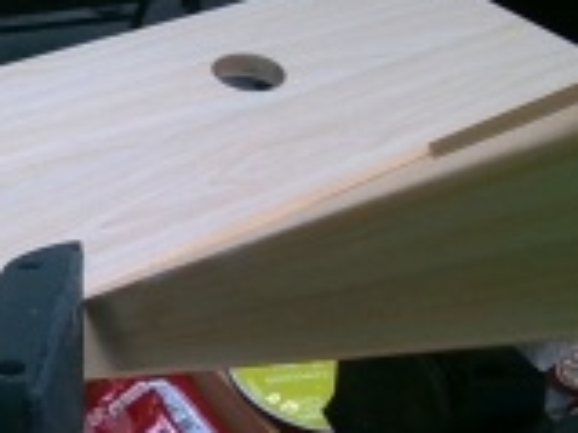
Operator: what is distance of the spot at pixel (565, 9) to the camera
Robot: 1232 millimeters.
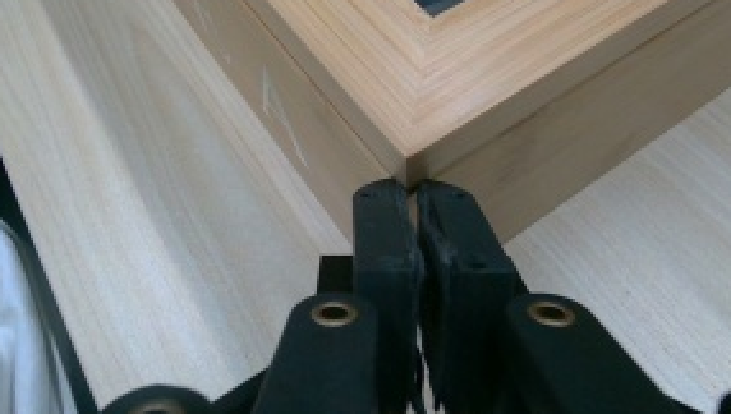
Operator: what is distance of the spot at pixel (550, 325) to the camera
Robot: 66 millimeters.
